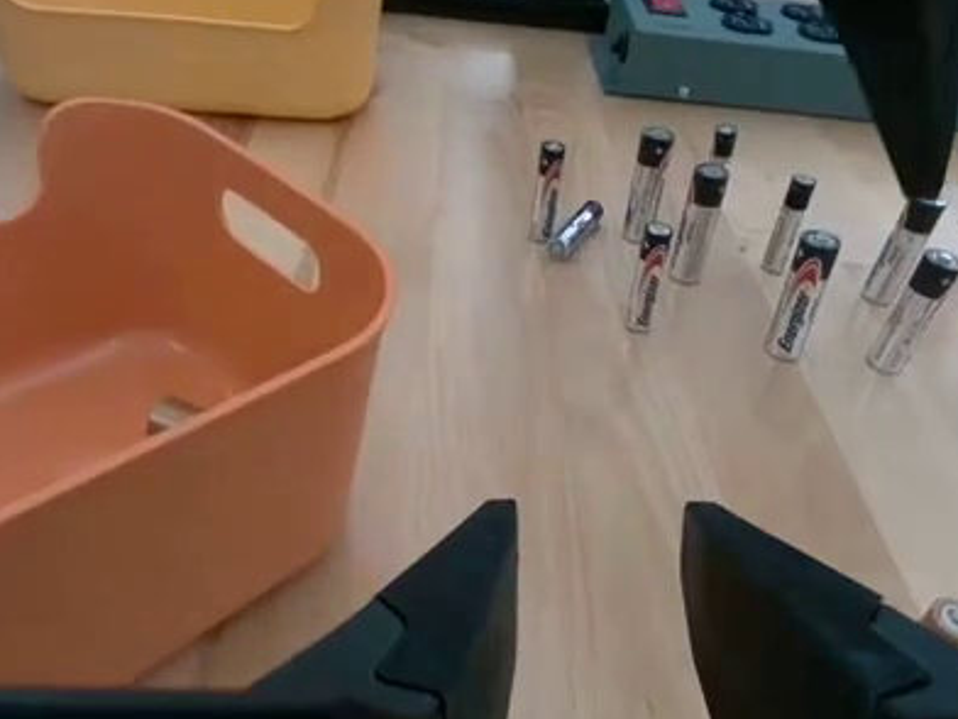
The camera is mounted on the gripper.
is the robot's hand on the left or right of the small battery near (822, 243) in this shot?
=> Left.
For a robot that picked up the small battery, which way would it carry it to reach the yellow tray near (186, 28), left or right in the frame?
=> Left.
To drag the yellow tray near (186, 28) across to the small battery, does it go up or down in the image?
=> Down.
